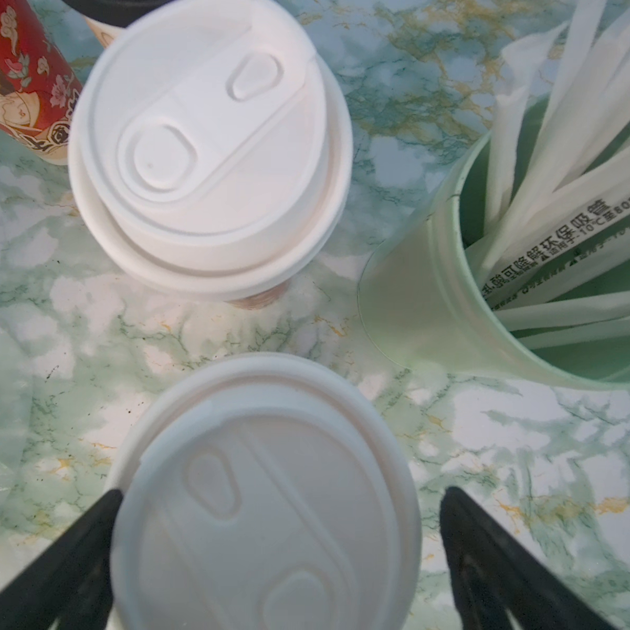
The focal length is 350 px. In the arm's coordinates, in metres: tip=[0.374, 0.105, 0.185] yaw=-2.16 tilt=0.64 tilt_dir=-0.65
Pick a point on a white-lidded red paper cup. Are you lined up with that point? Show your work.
White-lidded red paper cup: at (262, 550)
Where the gripper would land, going straight down: (275, 508)
Error right in the picture ≈ -0.004 m
Error up in the picture ≈ -0.005 m
Picture right, in the arm's axes = (cos(yaw), sin(yaw)) = (cos(-2.16), sin(-2.16)) = (-0.556, -0.831)
Picture up, in the arm's axes = (-sin(yaw), cos(yaw)) = (0.831, -0.556)
Move = error right × picture right + error up × picture up = -0.004 × (-0.556, -0.831) + (-0.005) × (0.831, -0.556) = (-0.002, 0.006) m
New position = tip + move = (0.374, 0.105) + (-0.002, 0.006) = (0.372, 0.111) m
Length of the move = √((-0.002)² + 0.006²) = 0.006 m
Lined up (within 0.02 m)? 0.006 < 0.02, so yes
